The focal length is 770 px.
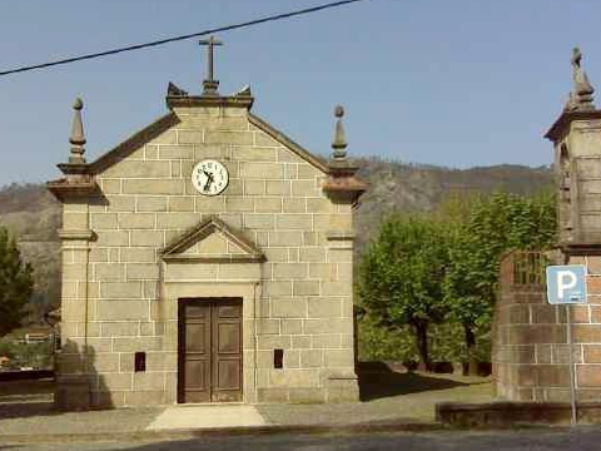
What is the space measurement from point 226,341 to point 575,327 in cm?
838

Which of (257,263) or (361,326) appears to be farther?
(361,326)

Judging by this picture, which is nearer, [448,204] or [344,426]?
[344,426]

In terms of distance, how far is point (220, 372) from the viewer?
63.3 ft

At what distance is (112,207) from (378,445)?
412 inches

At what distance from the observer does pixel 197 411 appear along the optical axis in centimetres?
1759

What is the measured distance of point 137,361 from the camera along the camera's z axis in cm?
1883

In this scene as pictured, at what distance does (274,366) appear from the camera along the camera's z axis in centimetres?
1920

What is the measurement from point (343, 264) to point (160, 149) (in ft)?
17.9

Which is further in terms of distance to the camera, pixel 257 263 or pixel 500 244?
pixel 500 244

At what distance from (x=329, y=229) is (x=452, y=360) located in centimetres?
2240

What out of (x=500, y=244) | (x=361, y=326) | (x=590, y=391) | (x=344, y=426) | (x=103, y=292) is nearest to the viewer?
(x=344, y=426)

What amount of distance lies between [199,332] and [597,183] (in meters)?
10.0

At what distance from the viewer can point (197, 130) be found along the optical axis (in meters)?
19.9

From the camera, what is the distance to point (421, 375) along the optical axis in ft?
106

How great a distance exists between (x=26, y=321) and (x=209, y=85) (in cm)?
2470

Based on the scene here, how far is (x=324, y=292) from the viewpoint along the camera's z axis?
19.5 metres

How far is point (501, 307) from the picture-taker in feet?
57.0

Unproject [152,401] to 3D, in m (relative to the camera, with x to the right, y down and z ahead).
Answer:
(-3.60, 4.27, 18.81)

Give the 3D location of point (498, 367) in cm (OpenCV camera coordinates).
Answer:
(474, 339, 1827)

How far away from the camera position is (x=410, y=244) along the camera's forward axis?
40521 millimetres

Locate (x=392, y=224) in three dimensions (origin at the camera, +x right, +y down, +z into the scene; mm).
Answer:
(5026, -34, 42055)

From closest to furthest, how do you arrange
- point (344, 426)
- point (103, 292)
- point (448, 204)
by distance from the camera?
point (344, 426) → point (103, 292) → point (448, 204)
